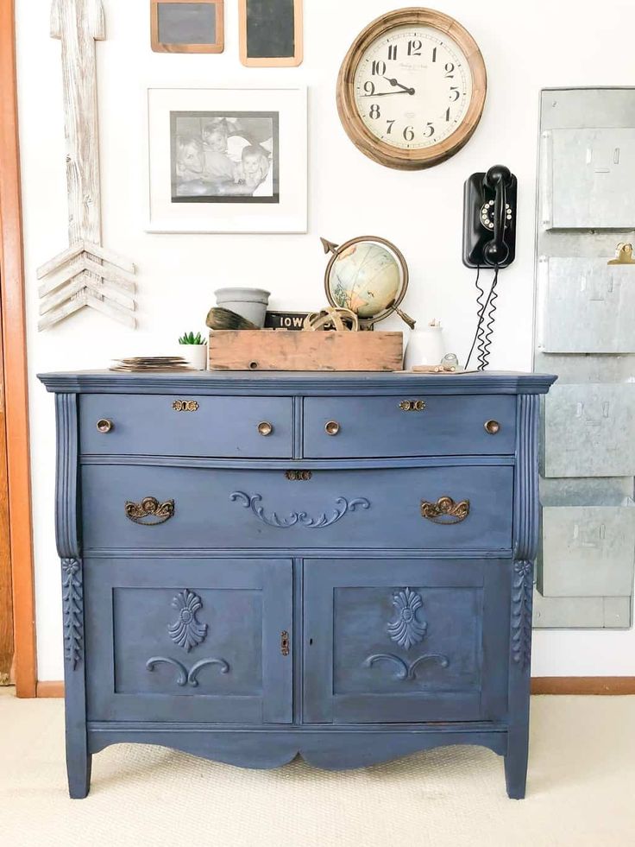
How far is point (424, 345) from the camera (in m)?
1.809
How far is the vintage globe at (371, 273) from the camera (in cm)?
178.1
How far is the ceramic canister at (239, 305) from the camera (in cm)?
187.6
